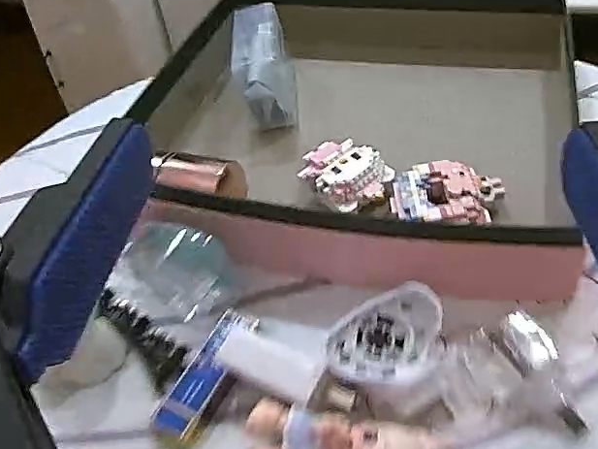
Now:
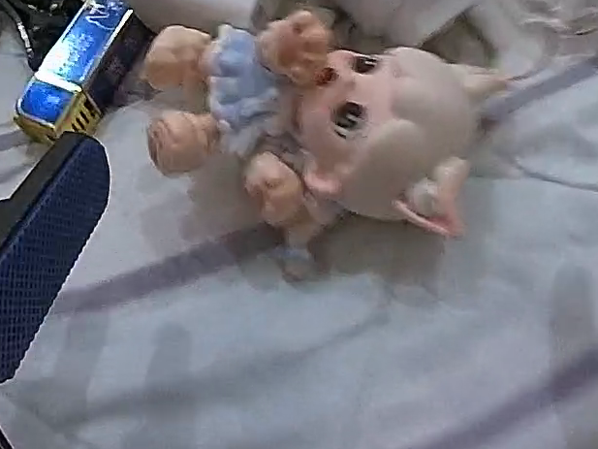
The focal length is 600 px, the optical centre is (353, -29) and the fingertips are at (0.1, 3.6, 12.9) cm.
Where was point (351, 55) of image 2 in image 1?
[362, 432]
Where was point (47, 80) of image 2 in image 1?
[173, 406]
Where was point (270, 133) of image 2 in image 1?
out of view
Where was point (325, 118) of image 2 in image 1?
out of view
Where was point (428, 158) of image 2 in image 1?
out of view
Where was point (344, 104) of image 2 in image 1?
out of view
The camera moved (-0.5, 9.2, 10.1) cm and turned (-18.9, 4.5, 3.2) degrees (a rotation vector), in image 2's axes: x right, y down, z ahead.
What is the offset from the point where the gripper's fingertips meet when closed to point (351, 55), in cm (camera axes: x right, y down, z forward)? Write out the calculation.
Match in image 1: (362, 432)
Lens distortion: too large to triangulate
Estimated depth ≈ 12.8 cm
Right of the camera = (x − centre x) × depth / focal length = (351 − 353) × 12.8 / 600 = 0.0 cm
Down from the camera = (y − centre y) × depth / focal length = (55 − (-29)) × 12.8 / 600 = 1.8 cm
From the fingertips = (right, down, depth) − fingertips = (0.0, 1.8, 12.8) − (0.1, 3.6, 12.9) = (-0.1, -1.8, -0.1) cm
Between the fingers? no
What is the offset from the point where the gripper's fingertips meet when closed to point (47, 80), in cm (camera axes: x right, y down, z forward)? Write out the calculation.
Match in image 1: (173, 406)
Lens distortion: too large to triangulate
Estimated depth ≈ 15.1 cm
Right of the camera ≈ -8.6 cm
Down from the camera ≈ 3.0 cm
From the fingertips = (right, down, depth) − fingertips = (-8.6, 3.0, 15.1) − (0.1, 3.6, 12.9) = (-8.7, -0.6, 2.2) cm
Between the fingers? no
